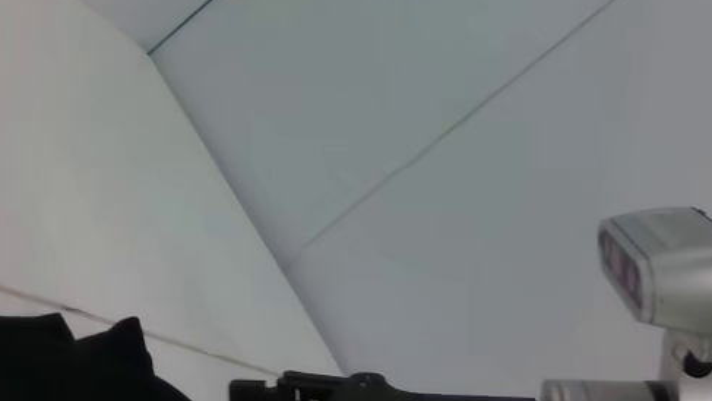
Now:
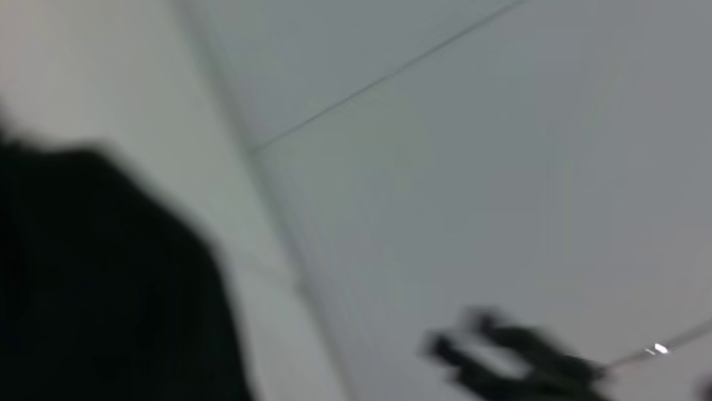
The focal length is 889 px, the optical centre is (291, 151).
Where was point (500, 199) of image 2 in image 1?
[529, 276]
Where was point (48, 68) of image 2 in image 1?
[53, 255]
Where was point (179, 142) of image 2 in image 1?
[197, 290]
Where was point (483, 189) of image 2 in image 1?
[509, 269]
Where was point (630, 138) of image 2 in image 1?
[643, 190]
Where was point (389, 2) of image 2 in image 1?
[378, 101]
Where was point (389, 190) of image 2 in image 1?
[417, 288]
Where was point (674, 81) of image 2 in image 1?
[673, 126]
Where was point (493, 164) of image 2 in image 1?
[514, 242]
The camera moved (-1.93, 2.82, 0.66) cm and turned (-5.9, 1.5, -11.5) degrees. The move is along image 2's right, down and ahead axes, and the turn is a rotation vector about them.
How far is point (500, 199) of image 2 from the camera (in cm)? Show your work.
Match in image 1: (529, 276)
Lens distortion: small
With the camera's turn undone = (529, 276) rotated by (5.9, -1.5, 11.5) degrees = (482, 225)
Parallax in y = 225 − 199 = 26 px
Pixels from centre = 225 − 151 = 74 px
Depth = (focal length × move down − pixels from centre × move ahead) ÷ parallax = (889 × 2.82 − 74 × 0.66) ÷ 26 = (2506.98 − 48.84) ÷ 26 = 2458.14 ÷ 26 = 94.5 cm
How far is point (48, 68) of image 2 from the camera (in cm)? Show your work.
Match in image 1: (53, 255)
Lens distortion: small
With the camera's turn undone = (53, 255) rotated by (5.9, -1.5, 11.5) degrees = (22, 112)
Parallax in y = 112 − 68 = 44 px
Pixels from centre = 112 − 151 = -39 px
Depth = (focal length × move down − pixels from centre × move ahead) ÷ parallax = (889 × 2.82 − (-39) × 0.66) ÷ 44 = (2506.98 − (-25.74)) ÷ 44 = 2532.72 ÷ 44 = 57.6 cm
